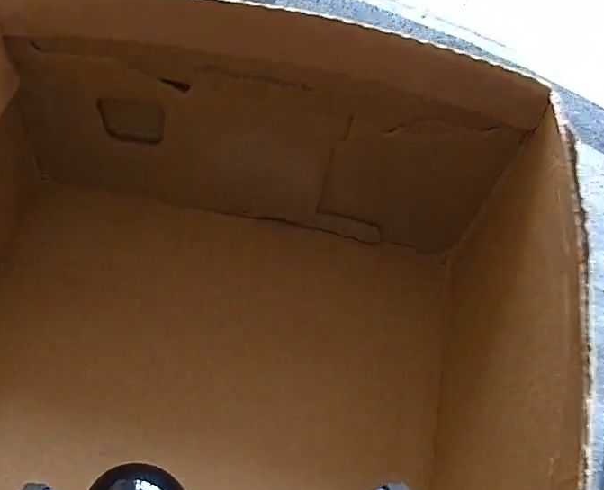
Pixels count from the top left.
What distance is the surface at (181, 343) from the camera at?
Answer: 22.4 centimetres.
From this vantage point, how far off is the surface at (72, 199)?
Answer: 25.4 centimetres.
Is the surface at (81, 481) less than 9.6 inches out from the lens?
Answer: Yes.
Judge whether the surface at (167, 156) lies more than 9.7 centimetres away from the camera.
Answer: Yes.
